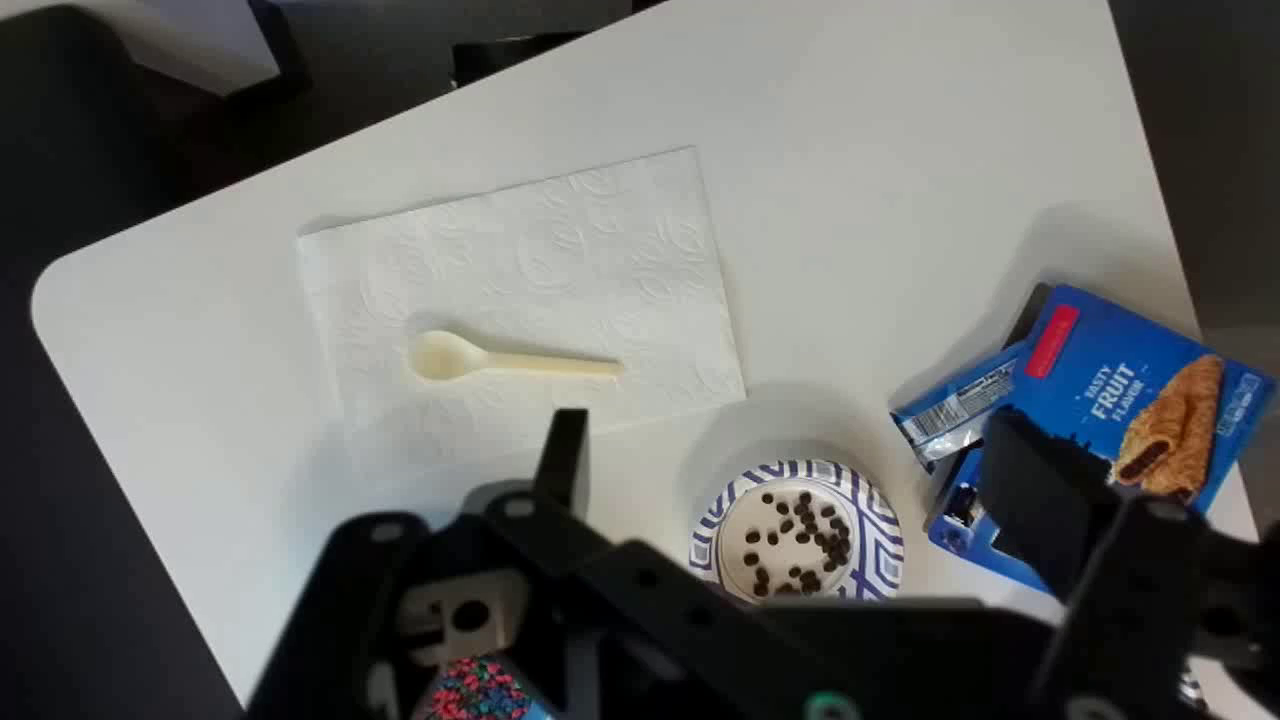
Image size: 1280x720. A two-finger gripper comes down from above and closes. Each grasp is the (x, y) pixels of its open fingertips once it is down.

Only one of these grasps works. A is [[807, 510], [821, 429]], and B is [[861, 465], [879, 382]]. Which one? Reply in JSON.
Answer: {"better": "A", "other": "finger_hits_object"}

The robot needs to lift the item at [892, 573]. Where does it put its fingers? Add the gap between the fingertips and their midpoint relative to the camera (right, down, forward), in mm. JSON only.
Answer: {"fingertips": [[798, 489], [806, 436]], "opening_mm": 40, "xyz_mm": [113, 72, 528]}

